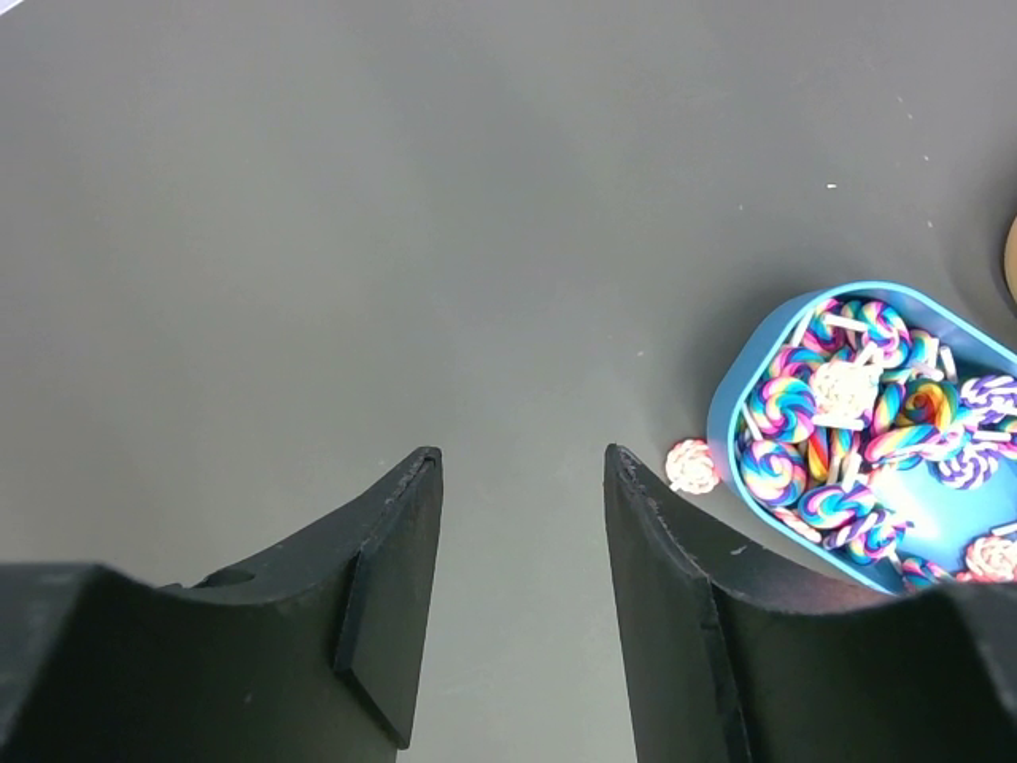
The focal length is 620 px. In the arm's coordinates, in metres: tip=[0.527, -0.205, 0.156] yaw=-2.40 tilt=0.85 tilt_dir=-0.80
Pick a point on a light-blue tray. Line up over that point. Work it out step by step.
Light-blue tray: pixel (951, 517)
Going straight down, the gripper lands at: (534, 420)
Error right in the image: about 0.185 m
Error up in the image: about -0.044 m
Image right, in the arm's axes = (cos(yaw), sin(yaw)) = (cos(-2.40), sin(-2.40)) = (-0.737, -0.675)
Image up, in the arm's axes = (-sin(yaw), cos(yaw)) = (0.675, -0.737)
Move = error right * image right + error up * image up = 0.185 * (-0.737, -0.675) + (-0.044) * (0.675, -0.737) = (-0.166, -0.092) m
Target = tip + move = (0.527, -0.205) + (-0.166, -0.092) = (0.361, -0.297) m
Distance to move = sqrt((-0.166)^2 + (-0.092)^2) = 0.190 m
Already lined up (within 0.02 m)? 0.190 >= 0.02, so no
